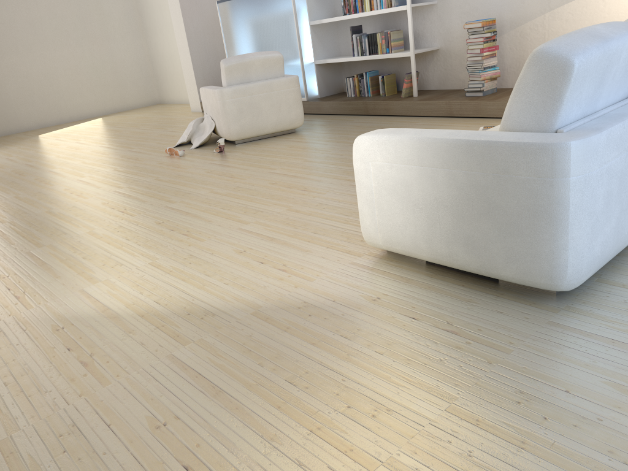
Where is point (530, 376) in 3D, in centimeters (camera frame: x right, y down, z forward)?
(60, 39, 151)

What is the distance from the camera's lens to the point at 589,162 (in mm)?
1640

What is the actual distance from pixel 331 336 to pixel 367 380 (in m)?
0.28

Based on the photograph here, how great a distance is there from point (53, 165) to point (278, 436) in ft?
17.9

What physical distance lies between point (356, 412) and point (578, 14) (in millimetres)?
4730

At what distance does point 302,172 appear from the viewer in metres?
4.11

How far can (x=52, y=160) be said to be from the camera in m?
6.32

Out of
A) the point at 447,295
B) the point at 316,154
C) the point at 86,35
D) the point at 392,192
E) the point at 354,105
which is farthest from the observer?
the point at 86,35

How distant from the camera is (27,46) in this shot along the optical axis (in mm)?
9737

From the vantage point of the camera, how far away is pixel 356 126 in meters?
5.66

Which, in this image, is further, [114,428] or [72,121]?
[72,121]

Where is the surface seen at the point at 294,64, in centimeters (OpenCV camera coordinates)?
(-25, -216, 687)

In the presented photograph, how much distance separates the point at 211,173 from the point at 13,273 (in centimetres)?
192

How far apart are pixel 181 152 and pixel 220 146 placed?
1.41ft

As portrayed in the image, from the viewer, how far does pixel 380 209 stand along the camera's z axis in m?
2.23

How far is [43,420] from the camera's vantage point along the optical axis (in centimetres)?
163

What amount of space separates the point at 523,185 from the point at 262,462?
1.13m

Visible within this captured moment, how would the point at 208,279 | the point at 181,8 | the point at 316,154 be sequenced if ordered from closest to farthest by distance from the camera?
the point at 208,279 < the point at 316,154 < the point at 181,8

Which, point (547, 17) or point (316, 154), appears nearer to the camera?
point (316, 154)

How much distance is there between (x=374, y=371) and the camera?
1630mm

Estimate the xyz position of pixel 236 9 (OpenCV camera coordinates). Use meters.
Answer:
(-1.05, -3.06, 7.37)

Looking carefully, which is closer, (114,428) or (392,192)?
(114,428)

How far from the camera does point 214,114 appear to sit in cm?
561
